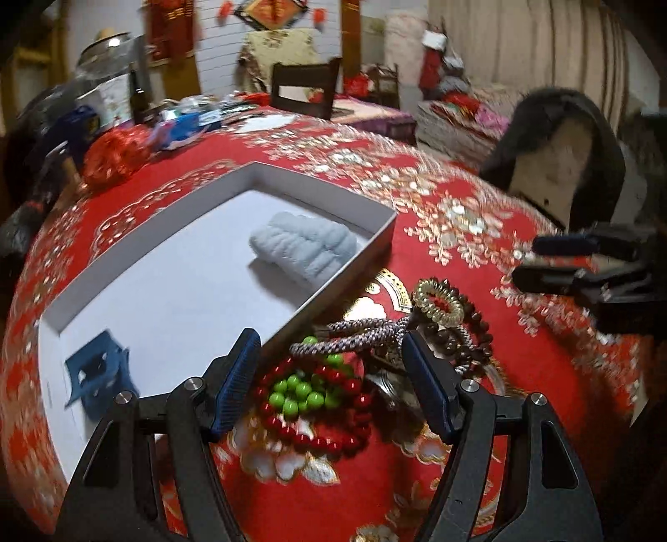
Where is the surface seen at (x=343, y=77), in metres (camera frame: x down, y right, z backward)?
(-2.552, 0.183, -2.640)

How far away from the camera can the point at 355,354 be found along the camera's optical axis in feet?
0.451

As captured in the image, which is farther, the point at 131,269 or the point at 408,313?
the point at 131,269

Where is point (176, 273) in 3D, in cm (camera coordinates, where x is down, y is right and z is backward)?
(0.0, -14.5, -21.4)

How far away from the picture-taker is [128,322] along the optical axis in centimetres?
17.6

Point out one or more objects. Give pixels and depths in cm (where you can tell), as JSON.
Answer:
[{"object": "white tray", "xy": [377, 244], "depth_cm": 19.9}, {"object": "gold coil hair tie", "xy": [438, 300]}, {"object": "green bead bracelet", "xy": [302, 392]}, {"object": "red bead bracelet", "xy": [317, 421]}, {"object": "fluffy pale-blue scrunchie", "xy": [304, 246], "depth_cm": 17.9}, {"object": "braided cord bracelet", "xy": [363, 333]}]

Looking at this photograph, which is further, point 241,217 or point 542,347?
point 241,217

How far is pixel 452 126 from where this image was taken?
80.63 inches

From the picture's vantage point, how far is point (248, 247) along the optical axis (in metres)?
0.234

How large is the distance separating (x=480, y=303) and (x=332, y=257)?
0.416ft

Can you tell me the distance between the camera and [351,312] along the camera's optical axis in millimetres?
184

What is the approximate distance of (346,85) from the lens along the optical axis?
8.849 feet

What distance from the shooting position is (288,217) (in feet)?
0.665

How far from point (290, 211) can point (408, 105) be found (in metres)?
3.551

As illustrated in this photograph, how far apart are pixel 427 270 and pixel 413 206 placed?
0.327 feet

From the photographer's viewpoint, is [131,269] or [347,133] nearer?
[131,269]

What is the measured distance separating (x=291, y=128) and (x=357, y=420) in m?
0.583

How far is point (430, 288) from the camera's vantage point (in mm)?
174
